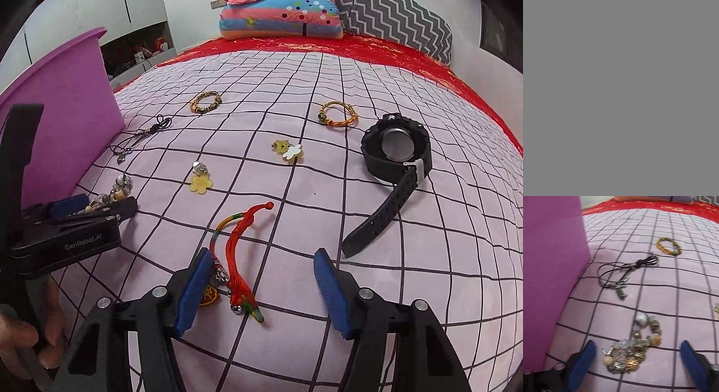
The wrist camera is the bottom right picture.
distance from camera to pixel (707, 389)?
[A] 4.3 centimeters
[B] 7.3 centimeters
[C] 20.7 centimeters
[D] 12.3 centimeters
A

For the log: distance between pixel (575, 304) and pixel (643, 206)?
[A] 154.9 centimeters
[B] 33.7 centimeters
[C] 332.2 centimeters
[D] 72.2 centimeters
D

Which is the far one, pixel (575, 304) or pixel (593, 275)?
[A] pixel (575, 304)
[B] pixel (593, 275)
B

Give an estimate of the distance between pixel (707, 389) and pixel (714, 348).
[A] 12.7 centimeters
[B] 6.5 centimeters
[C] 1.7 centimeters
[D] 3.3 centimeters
B

